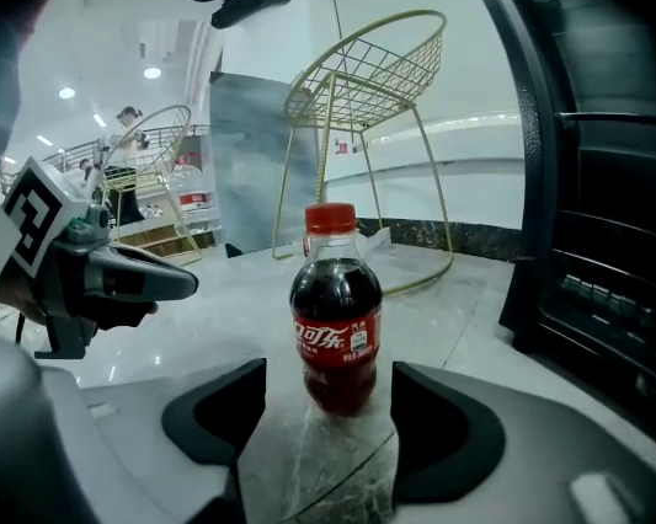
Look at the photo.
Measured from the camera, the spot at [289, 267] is 21.2 inches away.
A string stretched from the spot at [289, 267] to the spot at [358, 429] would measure 18.1 inches.
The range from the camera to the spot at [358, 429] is 4.5 inches.
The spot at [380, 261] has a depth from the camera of 20.8 inches.
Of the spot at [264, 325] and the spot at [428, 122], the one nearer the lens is the spot at [264, 325].
